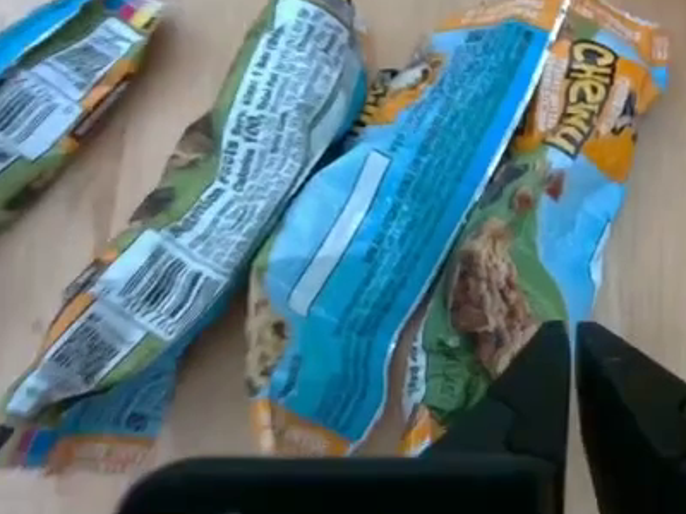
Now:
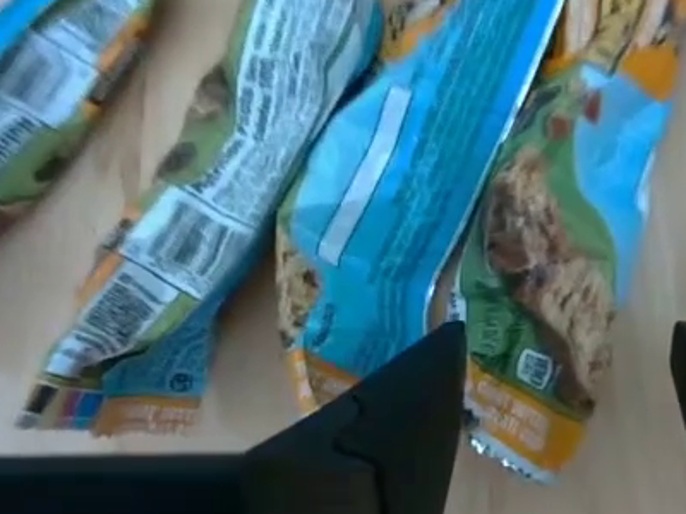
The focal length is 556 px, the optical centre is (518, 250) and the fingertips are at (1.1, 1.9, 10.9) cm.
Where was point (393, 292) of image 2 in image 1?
[358, 345]
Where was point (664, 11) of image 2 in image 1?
[624, 103]
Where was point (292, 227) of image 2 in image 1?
[266, 277]
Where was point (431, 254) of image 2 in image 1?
[395, 310]
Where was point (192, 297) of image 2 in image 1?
[160, 338]
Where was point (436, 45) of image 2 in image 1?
[416, 116]
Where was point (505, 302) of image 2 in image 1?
[464, 360]
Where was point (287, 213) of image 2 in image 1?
[261, 264]
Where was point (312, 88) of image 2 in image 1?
[296, 146]
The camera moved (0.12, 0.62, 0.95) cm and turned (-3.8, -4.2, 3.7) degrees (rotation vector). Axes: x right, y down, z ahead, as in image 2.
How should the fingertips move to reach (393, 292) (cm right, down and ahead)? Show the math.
Same point in image 1: (358, 345)
Lens distortion: small
With the camera's turn undone = (358, 345) rotated by (3.8, 4.2, -3.7) degrees = (408, 315)
Shift in y = 315 − 292 = 23 px
Pixels from centre = 315 − 250 = 65 px
Depth = (focal length × move down − pixels from centre × move ahead) ÷ shift = (556 × 0.62 − 65 × 0.95) ÷ 23 = (344.72 − 61.75) ÷ 23 = 282.97 ÷ 23 = 12.3 cm
Right of the camera = (x − centre x) × depth ÷ focal length = (393 − 518) × 12.3 ÷ 556 = -2.8 cm
Down from the camera = (y − centre y) × depth ÷ focal length = (292 − 250) × 12.3 ÷ 556 = 0.9 cm
From the fingertips = (right, down, depth) − fingertips = (-2.8, 0.9, 12.3) − (1.1, 1.9, 10.9) = (-3.9, -1.0, 1.4) cm
Between the fingers? no
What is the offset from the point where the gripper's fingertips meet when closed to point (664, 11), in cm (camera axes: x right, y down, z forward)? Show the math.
Same point in image 1: (624, 103)
Lens distortion: small
With the camera's turn undone = (624, 103) rotated by (3.8, 4.2, -3.7) degrees = (658, 52)
Shift in y = 52 − 11 = 41 px
Pixels from centre = 52 − 250 = -198 px
Depth = (focal length × move down − pixels from centre × move ahead) ÷ shift = (556 × 0.62 − (-198) × 0.95) ÷ 41 = (344.72 − (-188.1)) ÷ 41 = 532.82 ÷ 41 = 13.0 cm
Right of the camera = (x − centre x) × depth ÷ focal length = (664 − 518) × 13.0 ÷ 556 = 3.4 cm
Down from the camera = (y − centre y) × depth ÷ focal length = (11 − 250) × 13.0 ÷ 556 = -5.6 cm
From the fingertips = (right, down, depth) − fingertips = (3.4, -5.6, 13.0) − (1.1, 1.9, 10.9) = (2.3, -7.5, 2.1) cm
Between the fingers? no
